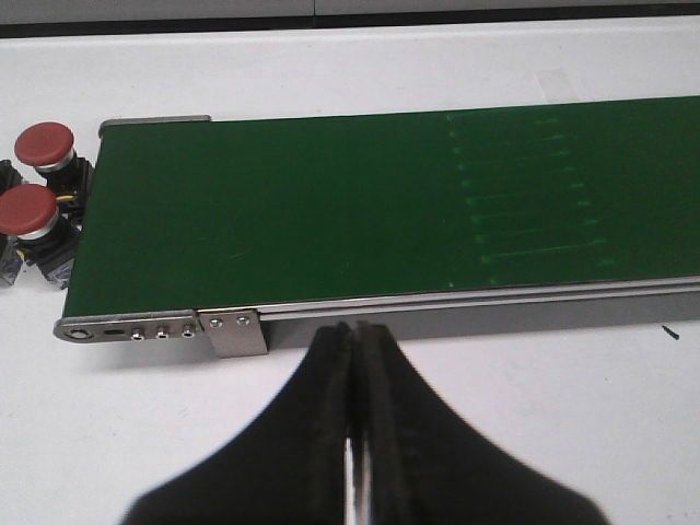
The real-world distance between the surface at <476, 326> and the surface at <189, 419> is approximately 0.20 m.
The distance from the camera to the surface at <419, 427> is 0.08 m.
The distance separating the surface at <583, 371> and the surface at <419, 427> is roughly 0.33 m.
From the camera's viewpoint, the farther of the surface at <583, 371> and the surface at <584, 79> is the surface at <584, 79>.
Measured from the camera, the surface at <622, 445> is 0.34 m away.
